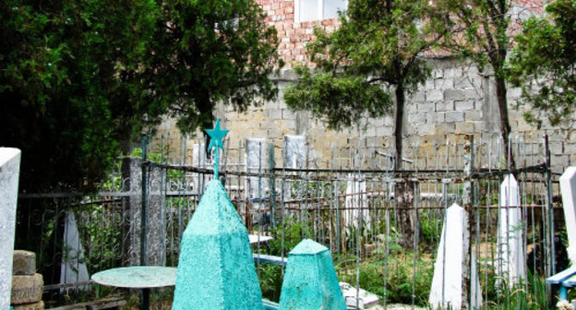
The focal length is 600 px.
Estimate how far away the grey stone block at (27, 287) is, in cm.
471.5
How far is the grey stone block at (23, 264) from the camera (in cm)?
473.4
